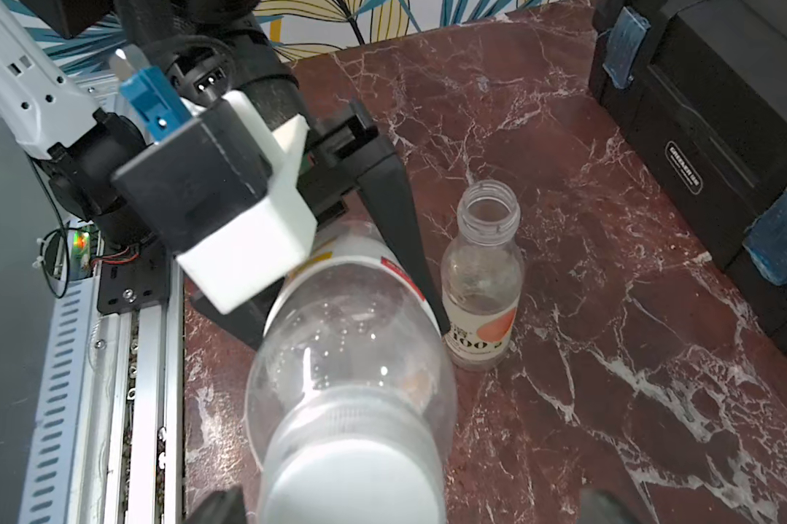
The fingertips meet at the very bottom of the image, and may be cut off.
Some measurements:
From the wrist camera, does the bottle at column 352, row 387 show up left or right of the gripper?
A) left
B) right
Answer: A
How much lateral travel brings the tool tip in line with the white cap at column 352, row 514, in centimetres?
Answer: 1.1 centimetres to the left.
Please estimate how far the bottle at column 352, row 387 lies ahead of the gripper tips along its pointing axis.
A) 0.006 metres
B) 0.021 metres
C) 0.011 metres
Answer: B
